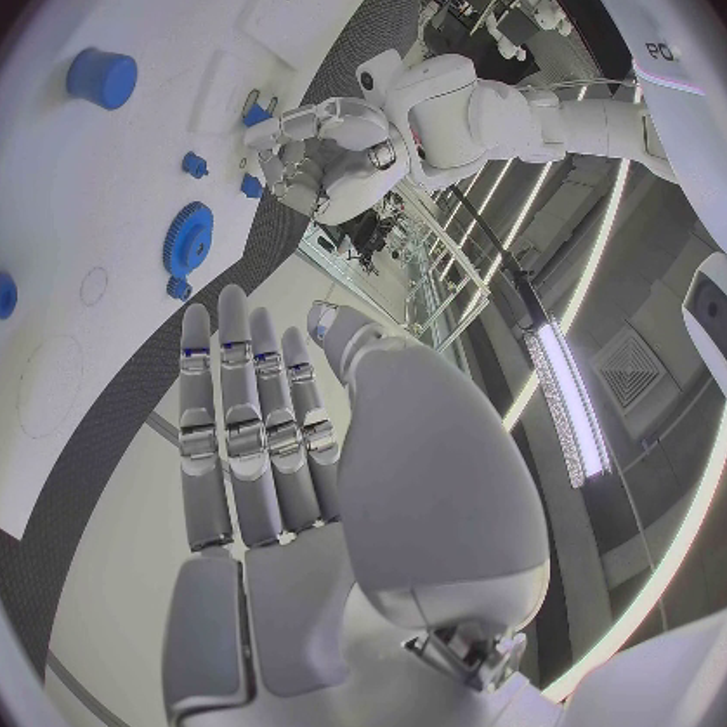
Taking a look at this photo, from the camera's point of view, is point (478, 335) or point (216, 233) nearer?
point (216, 233)

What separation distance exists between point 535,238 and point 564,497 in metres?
3.311

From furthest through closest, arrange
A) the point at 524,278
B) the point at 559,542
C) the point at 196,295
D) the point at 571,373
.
the point at 559,542 → the point at 524,278 → the point at 571,373 → the point at 196,295

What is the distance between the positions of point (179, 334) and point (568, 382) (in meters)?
0.845

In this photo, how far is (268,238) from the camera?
0.451 meters

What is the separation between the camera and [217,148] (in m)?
0.157

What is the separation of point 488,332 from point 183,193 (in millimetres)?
3717

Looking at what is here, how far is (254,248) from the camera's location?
1.333 ft

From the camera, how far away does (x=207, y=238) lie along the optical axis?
19.3cm

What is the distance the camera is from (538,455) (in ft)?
6.810

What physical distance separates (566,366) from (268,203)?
0.770 m

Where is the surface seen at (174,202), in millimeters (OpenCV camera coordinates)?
(-158, -112, 144)

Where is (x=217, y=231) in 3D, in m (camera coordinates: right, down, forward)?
(-0.179, -0.133, 0.243)

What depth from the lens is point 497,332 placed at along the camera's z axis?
3.034 m

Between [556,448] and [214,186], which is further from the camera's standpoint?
[556,448]

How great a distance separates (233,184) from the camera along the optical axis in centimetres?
21.8

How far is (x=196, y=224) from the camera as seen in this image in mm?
175
